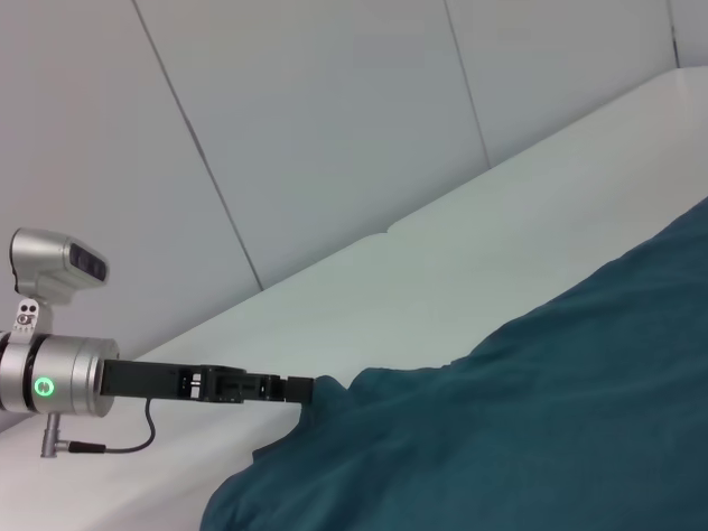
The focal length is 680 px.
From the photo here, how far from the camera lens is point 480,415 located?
45.5cm

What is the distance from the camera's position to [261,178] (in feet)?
2.845

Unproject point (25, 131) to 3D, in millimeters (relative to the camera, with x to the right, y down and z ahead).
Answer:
(-353, -144, 739)

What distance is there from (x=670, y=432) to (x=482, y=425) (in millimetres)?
112

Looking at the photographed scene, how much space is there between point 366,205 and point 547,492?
59.4 centimetres

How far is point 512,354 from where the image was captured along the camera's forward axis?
0.526 m

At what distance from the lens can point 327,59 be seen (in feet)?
2.851

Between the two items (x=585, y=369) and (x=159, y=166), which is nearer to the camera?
(x=585, y=369)

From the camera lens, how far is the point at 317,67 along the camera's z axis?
2.839 ft

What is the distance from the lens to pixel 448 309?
0.646 meters

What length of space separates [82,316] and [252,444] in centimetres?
35.4

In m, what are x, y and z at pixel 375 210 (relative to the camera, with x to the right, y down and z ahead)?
(0.031, -0.078, 0.948)

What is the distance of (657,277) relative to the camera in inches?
22.10

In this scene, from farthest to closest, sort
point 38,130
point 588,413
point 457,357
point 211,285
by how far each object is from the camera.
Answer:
point 211,285
point 38,130
point 457,357
point 588,413

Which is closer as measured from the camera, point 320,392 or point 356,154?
point 320,392

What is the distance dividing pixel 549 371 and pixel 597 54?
72.1cm

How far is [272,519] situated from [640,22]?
3.152 feet

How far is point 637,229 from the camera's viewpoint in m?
0.656

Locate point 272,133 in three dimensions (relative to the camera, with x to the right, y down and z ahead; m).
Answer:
(-0.102, -0.166, 0.859)

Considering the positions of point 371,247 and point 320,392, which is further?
point 371,247

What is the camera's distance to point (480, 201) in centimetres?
88.6

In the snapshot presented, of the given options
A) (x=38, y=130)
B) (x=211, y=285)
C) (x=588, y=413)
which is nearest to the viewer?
(x=588, y=413)

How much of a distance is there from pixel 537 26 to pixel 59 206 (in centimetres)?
69.5
